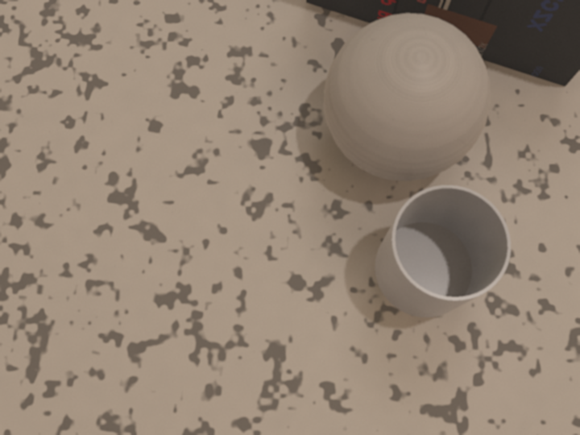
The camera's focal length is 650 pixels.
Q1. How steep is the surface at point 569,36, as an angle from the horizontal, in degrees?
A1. about 90 degrees

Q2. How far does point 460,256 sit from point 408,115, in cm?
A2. about 7.6cm

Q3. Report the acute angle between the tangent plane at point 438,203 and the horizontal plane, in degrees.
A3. about 90 degrees

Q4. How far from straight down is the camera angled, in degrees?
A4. about 16 degrees

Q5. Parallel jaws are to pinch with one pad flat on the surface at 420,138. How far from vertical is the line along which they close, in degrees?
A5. about 50 degrees

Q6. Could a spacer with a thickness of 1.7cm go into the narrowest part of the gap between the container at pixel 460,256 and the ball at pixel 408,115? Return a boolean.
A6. false

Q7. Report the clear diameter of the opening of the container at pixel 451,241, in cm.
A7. about 4.0cm

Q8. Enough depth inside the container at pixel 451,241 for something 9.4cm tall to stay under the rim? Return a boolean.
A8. false

